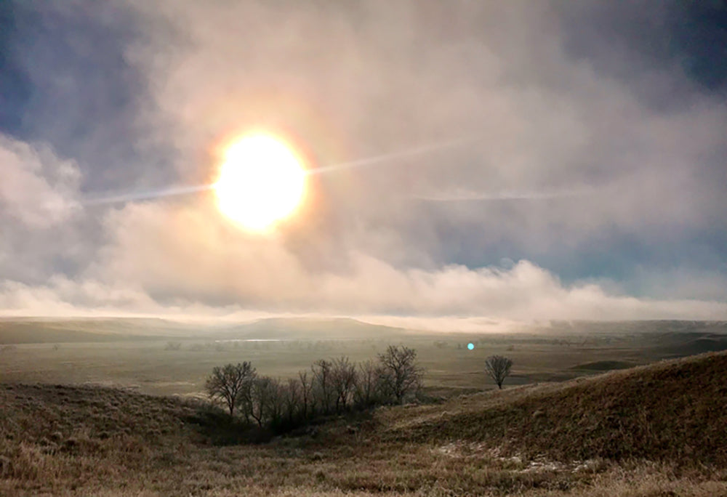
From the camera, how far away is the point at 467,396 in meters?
47.8

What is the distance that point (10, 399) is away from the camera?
33844mm

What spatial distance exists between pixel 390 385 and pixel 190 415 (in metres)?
34.2

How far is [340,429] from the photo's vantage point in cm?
3934

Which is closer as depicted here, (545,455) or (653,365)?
(545,455)

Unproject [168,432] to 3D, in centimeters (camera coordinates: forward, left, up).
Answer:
(3753, 1971, -1861)

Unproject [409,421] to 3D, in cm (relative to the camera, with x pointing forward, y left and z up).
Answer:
(3775, -469, -1761)

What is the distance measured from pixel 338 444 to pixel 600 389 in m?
22.7

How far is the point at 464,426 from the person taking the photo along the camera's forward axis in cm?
3222

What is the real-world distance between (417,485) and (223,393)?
43533 millimetres

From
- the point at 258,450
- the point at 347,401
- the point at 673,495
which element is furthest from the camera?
the point at 347,401

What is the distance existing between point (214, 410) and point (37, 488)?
94.5ft

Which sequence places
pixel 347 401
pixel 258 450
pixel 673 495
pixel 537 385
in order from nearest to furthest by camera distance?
pixel 673 495
pixel 258 450
pixel 537 385
pixel 347 401

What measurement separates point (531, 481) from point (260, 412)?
37.1 metres

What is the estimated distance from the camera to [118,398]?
4241 centimetres

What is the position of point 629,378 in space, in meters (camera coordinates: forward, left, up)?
(28.88, -20.64, -10.14)

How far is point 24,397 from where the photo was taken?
3581 centimetres

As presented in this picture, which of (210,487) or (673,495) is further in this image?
(210,487)

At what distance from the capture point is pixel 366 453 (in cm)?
3019

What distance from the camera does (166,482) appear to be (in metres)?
22.2

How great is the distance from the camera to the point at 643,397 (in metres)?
25.3

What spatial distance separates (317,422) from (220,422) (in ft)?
38.5

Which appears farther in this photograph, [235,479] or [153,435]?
[153,435]
